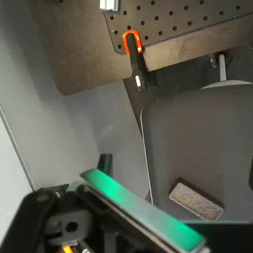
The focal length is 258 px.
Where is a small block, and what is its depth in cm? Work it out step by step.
Location: (197, 201)
Opposite edges: (171, 186), (221, 215)
Span in the image = sqrt((221 - 171)^2 + (215 - 186)^2) = 58 px
Physical span: about 13.3 cm
Distance = focal length * physical span / span in the image = 258 * 13.3 / 58 = 59.2 cm
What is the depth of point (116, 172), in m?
0.917
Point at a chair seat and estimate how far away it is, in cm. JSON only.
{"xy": [245, 133], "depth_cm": 56.9}
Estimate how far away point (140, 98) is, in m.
1.257
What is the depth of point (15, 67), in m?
0.614
